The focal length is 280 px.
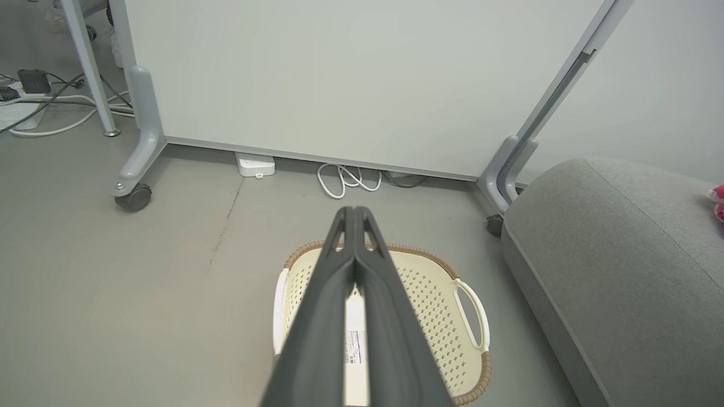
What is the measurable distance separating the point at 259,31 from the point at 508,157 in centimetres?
76.8

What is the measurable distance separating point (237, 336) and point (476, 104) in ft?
2.42

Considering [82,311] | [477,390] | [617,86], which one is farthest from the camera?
[617,86]

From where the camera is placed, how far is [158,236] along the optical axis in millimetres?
558

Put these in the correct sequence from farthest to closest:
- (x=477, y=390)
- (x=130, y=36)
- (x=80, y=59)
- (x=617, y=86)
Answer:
(x=617, y=86)
(x=80, y=59)
(x=130, y=36)
(x=477, y=390)

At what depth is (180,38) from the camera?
1.758 ft

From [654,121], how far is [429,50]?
78.4 centimetres

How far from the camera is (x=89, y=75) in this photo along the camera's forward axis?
2.117 feet

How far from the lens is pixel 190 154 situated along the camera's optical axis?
0.76 meters

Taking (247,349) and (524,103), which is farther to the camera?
(524,103)

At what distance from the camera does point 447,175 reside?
2.849ft

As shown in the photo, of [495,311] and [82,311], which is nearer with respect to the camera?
[82,311]

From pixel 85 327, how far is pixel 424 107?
0.79m

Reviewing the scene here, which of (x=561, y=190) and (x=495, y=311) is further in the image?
(x=495, y=311)

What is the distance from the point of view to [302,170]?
82.8 centimetres

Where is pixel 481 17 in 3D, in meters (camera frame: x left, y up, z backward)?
(-0.255, 0.371, -0.573)

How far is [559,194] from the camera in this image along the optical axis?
0.55 meters

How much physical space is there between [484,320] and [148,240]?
628 millimetres

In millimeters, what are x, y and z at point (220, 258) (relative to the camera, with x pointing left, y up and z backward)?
(282, -132, -554)

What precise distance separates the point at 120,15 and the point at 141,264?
470 mm

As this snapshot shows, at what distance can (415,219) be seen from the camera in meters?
0.79

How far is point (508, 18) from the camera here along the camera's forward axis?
581mm

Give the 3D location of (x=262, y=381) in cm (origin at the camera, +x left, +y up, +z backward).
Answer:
(15.0, -29.1, -41.9)
